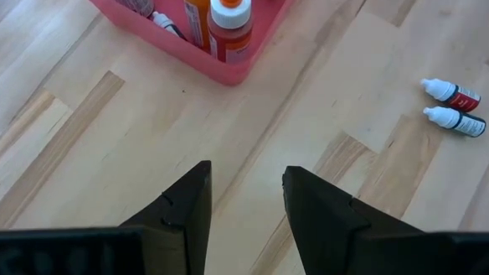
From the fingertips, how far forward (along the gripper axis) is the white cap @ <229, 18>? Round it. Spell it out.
nine centimetres
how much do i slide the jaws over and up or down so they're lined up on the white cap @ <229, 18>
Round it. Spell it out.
one centimetre left, six centimetres up
